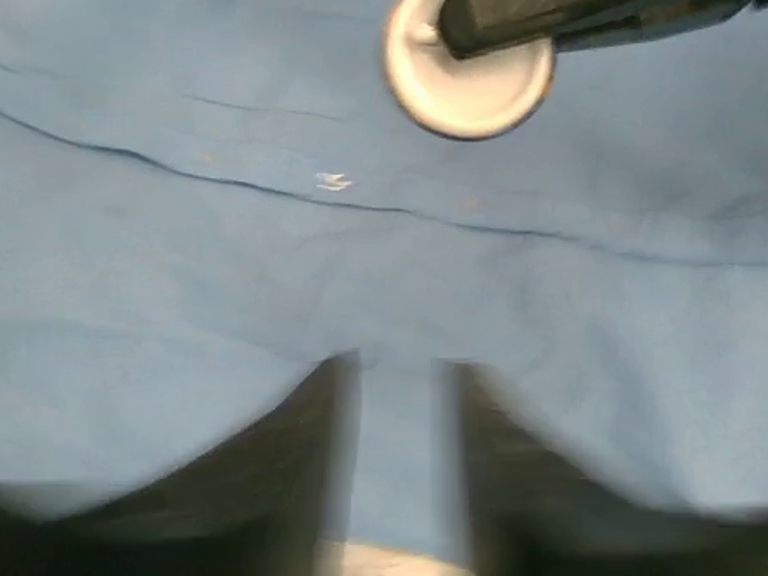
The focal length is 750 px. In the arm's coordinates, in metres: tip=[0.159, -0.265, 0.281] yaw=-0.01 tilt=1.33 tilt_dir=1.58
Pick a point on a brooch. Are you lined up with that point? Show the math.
Brooch: at (467, 87)
Going straight down, the gripper lands at: (429, 544)
Error right in the picture ≈ 0.017 m
Error up in the picture ≈ 0.077 m
Picture right, in the arm's axes = (cos(yaw), sin(yaw)) = (cos(-0.01), sin(-0.01)) = (1.000, -0.010)
Picture up, in the arm's axes = (-sin(yaw), cos(yaw)) = (0.010, 1.000)
Move = error right × picture right + error up × picture up = 0.017 × (1.000, -0.010) + 0.077 × (0.010, 1.000) = (0.018, 0.077) m
Target = tip + move = (0.159, -0.265) + (0.018, 0.077) = (0.177, -0.188) m
Length of the move = √(0.018² + 0.077²) = 0.079 m
Lined up (within 0.02 m)? 0.079 ≥ 0.02, so no
